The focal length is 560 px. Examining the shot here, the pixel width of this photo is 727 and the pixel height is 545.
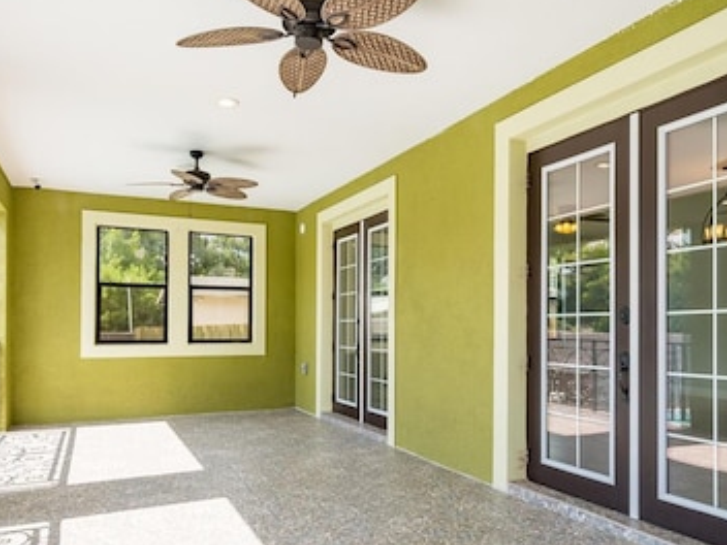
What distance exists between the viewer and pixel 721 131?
2.84 meters

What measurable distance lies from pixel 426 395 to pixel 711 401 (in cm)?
230

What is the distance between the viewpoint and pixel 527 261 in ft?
12.8

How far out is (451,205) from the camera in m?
4.51

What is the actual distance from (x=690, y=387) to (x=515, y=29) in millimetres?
2068

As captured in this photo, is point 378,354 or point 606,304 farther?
point 378,354

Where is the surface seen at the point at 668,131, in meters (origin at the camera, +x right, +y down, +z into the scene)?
(1.58, -0.72, 3.07)

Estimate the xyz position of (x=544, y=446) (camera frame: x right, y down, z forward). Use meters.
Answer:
(1.20, 1.17, 3.67)

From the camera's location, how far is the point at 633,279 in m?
3.12

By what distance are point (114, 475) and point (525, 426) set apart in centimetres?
302

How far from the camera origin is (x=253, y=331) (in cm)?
732

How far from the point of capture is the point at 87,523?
300 centimetres

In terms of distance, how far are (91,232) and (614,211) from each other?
5.68m

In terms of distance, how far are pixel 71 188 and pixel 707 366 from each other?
253 inches

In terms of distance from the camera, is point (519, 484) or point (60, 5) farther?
point (519, 484)

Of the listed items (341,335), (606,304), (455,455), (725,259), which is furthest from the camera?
(341,335)

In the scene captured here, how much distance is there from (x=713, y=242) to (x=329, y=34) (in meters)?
2.08

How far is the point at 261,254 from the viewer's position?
7.43 meters

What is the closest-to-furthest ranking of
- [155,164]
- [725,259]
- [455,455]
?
[725,259], [455,455], [155,164]

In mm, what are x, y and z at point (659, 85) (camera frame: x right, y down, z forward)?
(1541, -956, 3101)

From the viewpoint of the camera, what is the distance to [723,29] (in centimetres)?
268

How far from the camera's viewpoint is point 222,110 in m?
4.26

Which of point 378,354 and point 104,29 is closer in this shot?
point 104,29
